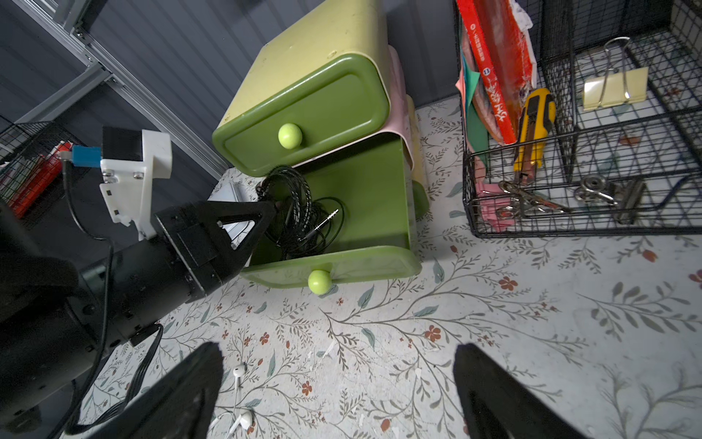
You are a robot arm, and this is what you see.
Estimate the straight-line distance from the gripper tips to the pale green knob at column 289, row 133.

203 millimetres.

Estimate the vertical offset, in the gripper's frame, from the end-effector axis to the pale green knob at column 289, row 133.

Up 47 millimetres.

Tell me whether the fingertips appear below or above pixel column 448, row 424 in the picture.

Above.

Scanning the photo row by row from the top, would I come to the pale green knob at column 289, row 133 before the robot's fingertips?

Yes.

